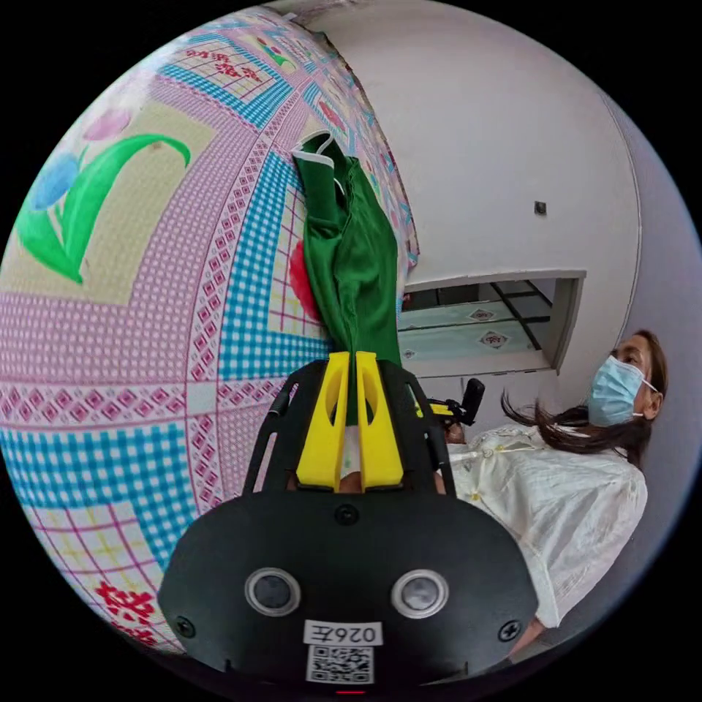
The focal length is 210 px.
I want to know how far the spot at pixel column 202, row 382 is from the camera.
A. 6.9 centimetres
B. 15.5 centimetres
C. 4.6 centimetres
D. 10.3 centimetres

D. 10.3 centimetres

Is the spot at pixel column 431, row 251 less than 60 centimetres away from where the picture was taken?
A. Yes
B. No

B. No

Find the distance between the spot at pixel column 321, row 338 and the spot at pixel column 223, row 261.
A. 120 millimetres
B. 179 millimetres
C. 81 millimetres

A. 120 millimetres

